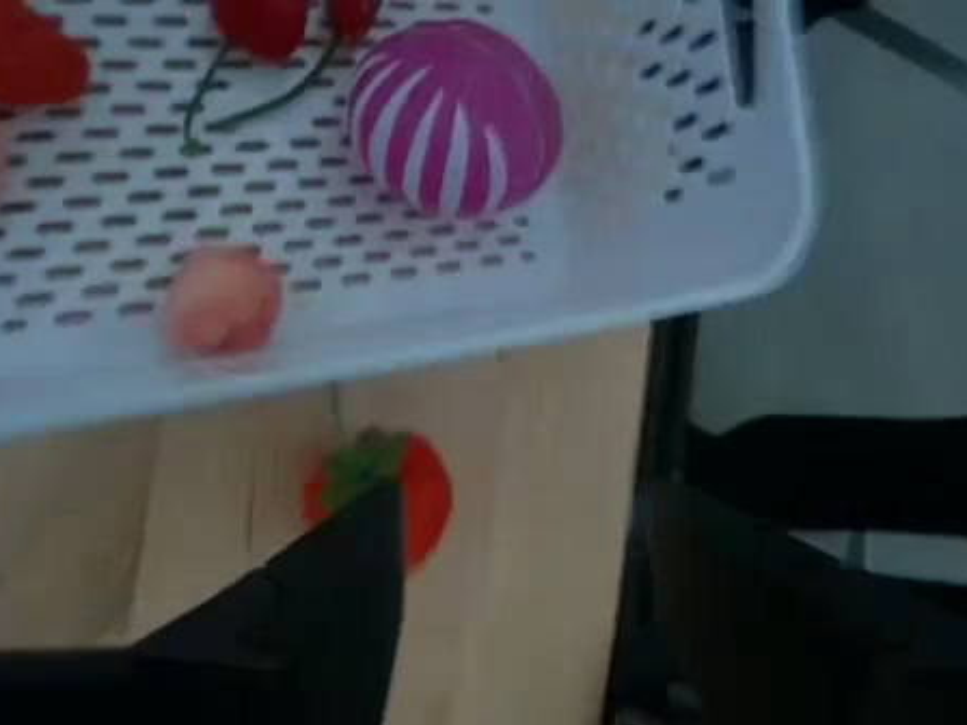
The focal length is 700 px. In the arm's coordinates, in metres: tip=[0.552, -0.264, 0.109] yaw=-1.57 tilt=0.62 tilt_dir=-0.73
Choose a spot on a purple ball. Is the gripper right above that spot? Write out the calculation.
Purple ball: at (454, 117)
Where the gripper would land: (353, 493)
Offset right in the picture ≈ 0.010 m
Offset up in the picture ≈ 0.092 m
Picture right, in the arm's axes = (cos(yaw), sin(yaw)) = (cos(-1.57), sin(-1.57)) = (0.001, -1.000)
Picture up, in the arm's axes = (-sin(yaw), cos(yaw)) = (1.000, 0.001)
Move = offset right × picture right + offset up × picture up = 0.010 × (0.001, -1.000) + 0.092 × (1.000, 0.001) = (0.092, -0.010) m
Goal = tip + move = (0.552, -0.264) + (0.092, -0.010) = (0.644, -0.274) m
Distance to move = √(0.092² + (-0.010)²) = 0.093 m
Lined up (within 0.02 m)? 0.093 ≥ 0.02, so no
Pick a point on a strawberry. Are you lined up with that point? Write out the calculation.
Strawberry: at (424, 493)
Where the gripper would land: (353, 493)
Offset right in the picture ≈ 0.008 m
Offset up in the picture ≈ 0.001 m
Picture right, in the arm's axes = (cos(yaw), sin(yaw)) = (cos(-1.57), sin(-1.57)) = (0.001, -1.000)
Picture up, in the arm's axes = (-sin(yaw), cos(yaw)) = (1.000, 0.001)
Move = offset right × picture right + offset up × picture up = 0.008 × (0.001, -1.000) + 0.001 × (1.000, 0.001) = (0.001, -0.008) m
Goal = tip + move = (0.552, -0.264) + (0.001, -0.008) = (0.553, -0.272) m
Distance to move = √(0.001² + (-0.008)²) = 0.008 m
Lined up (within 0.02 m)? 0.008 < 0.02, so yes
